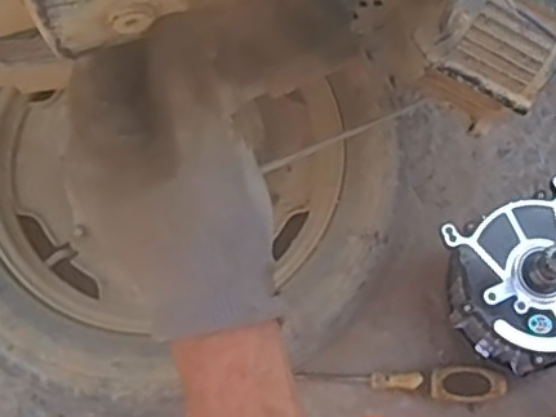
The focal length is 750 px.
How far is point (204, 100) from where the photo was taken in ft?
0.997

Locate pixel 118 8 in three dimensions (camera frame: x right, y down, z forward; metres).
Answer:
(-0.061, -0.077, 0.286)

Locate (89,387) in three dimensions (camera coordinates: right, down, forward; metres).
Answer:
(-0.149, 0.142, 0.640)

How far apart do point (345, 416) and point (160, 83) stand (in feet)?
1.549

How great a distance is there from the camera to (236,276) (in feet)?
0.999

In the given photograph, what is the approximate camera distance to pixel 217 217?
0.302 meters

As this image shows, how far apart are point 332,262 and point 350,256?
0.017 metres

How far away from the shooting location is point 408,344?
0.711 meters

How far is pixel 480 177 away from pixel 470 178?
1.1cm

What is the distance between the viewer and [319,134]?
0.719m

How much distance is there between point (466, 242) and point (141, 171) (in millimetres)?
375

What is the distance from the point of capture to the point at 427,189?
0.752m

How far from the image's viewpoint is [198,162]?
300mm

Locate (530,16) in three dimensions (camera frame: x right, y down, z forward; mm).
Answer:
(160, -122, 453)

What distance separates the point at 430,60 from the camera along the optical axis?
471 mm

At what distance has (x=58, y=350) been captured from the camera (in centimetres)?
63.7

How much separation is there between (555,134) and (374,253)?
0.825 feet
